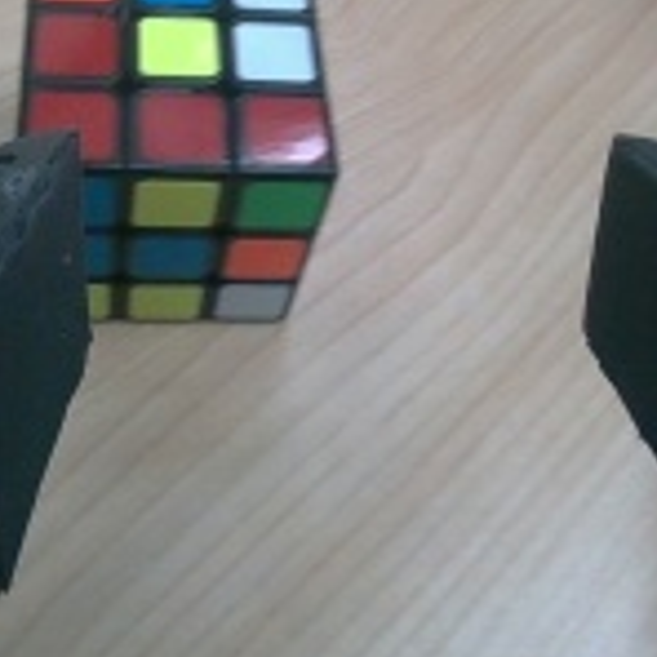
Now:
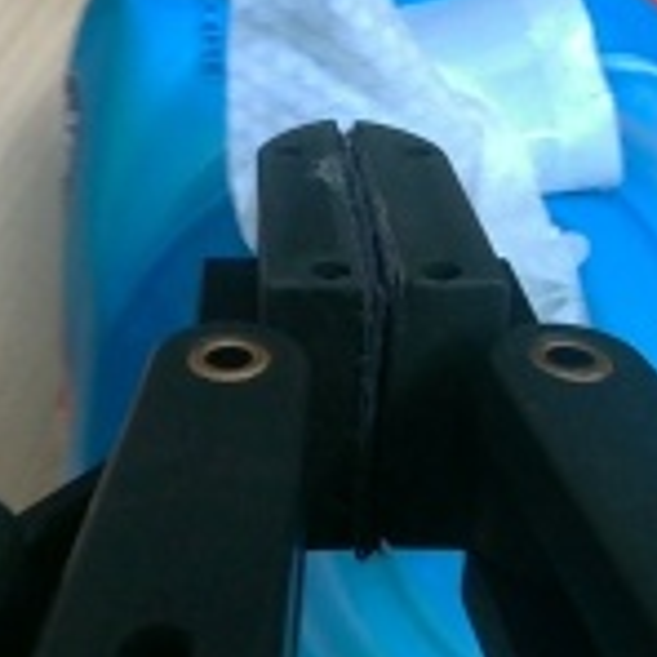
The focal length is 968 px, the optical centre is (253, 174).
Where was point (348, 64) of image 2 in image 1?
out of view
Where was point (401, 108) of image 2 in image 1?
out of view
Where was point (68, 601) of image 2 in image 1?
on the gripper
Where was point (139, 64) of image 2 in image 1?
out of view
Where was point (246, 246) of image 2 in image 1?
out of view
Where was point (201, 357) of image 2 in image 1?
on the gripper
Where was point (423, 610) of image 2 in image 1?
out of view
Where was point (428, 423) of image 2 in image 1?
on the gripper
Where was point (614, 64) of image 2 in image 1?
out of view
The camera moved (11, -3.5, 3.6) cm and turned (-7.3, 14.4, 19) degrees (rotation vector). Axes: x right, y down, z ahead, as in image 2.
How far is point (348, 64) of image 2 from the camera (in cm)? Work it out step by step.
Same point in image 1: out of view, so can't triangulate
Estimated depth ≈ 13.0 cm
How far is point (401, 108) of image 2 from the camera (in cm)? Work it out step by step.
Same point in image 1: out of view, so can't triangulate
Estimated depth ≈ 13.1 cm
